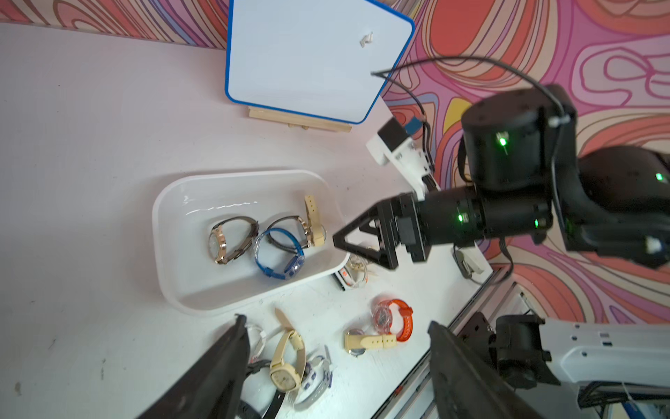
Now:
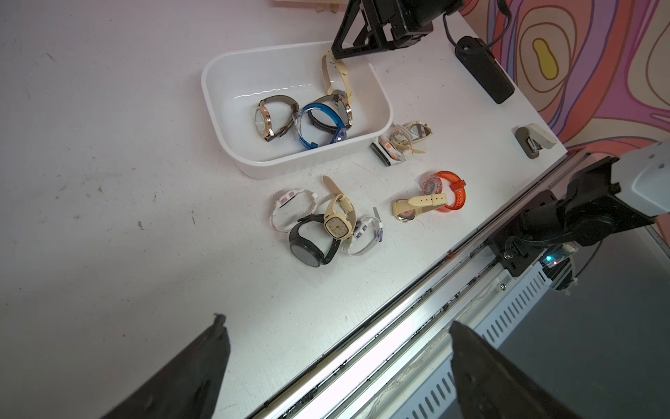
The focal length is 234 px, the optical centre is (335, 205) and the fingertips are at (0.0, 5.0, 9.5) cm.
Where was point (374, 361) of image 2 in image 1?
out of view
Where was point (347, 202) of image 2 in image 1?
[297, 339]
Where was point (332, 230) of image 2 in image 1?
[278, 381]
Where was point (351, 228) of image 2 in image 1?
[299, 380]
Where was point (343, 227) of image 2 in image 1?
[291, 380]
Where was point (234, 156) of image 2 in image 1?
[175, 303]
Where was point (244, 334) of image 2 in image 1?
out of view
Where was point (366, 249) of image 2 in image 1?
[314, 397]
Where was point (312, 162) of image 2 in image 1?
[265, 293]
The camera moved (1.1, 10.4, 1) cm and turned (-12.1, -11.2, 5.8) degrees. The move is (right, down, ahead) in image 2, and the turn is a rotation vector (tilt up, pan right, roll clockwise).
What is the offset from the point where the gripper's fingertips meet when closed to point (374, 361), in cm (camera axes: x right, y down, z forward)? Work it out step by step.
Same point in image 1: out of view, so can't triangulate
Depth ≈ 29.4 cm
Right of the camera ≈ 4.9 cm
Down from the camera ≈ 18.3 cm
Offset = (right, down, depth) - fingertips = (4.9, 18.3, 29.4) - (0.0, 5.0, 9.5) = (4.9, 13.3, 19.9) cm
Would the fingertips close on that exact spot? no
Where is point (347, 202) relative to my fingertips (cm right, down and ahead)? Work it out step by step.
Same point in image 1: (297, 339)
Lens distortion: small, but non-square pixels can throw off triangulation
Depth ≈ 33.8 cm
Right of the camera = (x - centre x) × depth / focal length = (347 - 335) × 33.8 / 234 = 1.7 cm
Down from the camera = (y - centre y) × depth / focal length = (202 - 205) × 33.8 / 234 = -0.4 cm
Offset = (right, down, depth) - fingertips = (1.7, -0.4, 33.8) - (0.0, 5.0, 9.5) = (1.7, -5.4, 24.3) cm
Would the fingertips close on that exact spot? no
